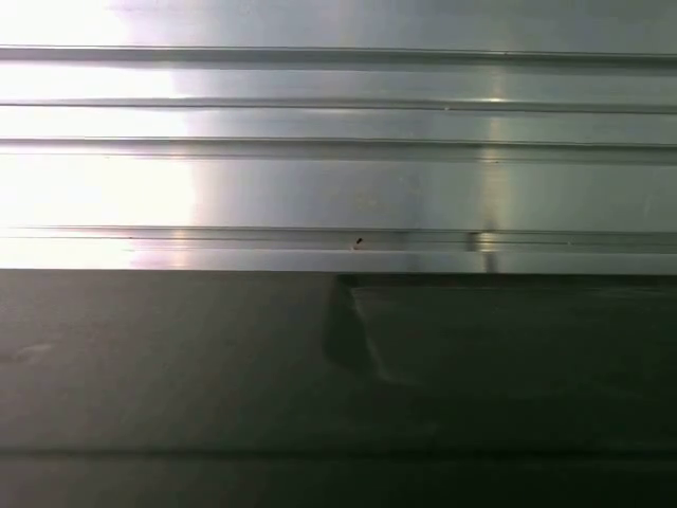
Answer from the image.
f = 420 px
The camera is separated from the spot at (602,139) by 0.190 m.
Going straight from the spot at (602,139) to the spot at (570,348) covers 0.098 m.
The distance from the camera to the spot at (84,464) is 0.125 m.
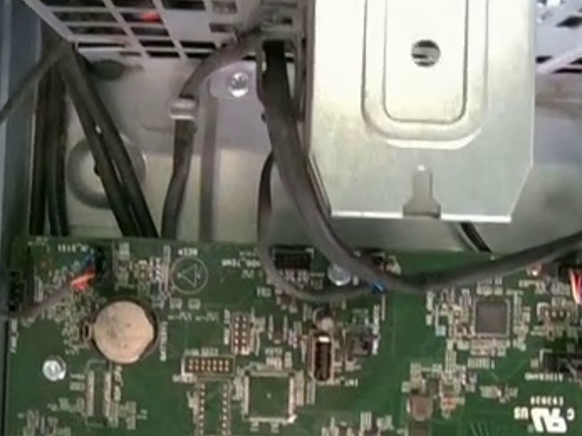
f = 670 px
The camera is separated from the spot at (446,408) by 0.227 m.
Going straight from the spot at (490,250) to the spot at (5,67) covers 0.178 m.
The distance from the camera to the spot at (94,84) is 0.238 m.
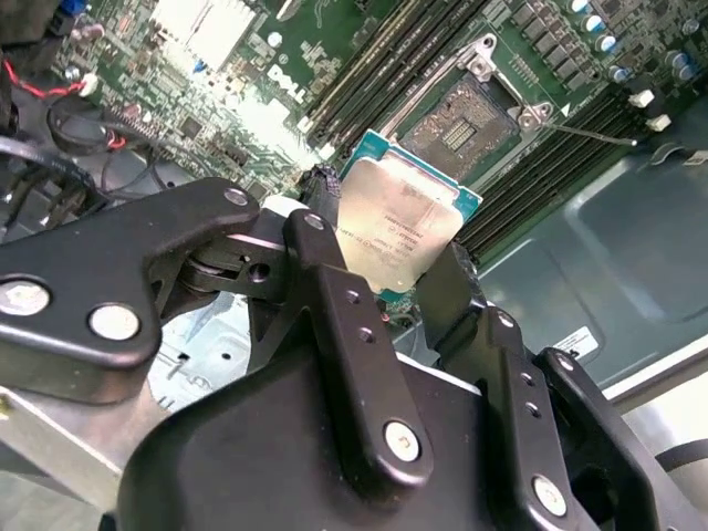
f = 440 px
The camera is separated from the spot at (518,507) by 0.065 m.
Going straight from the spot at (680,69) to the spot at (518,507) covers 0.292 m.
The distance from the camera to the spot at (468,345) is 0.122 m.
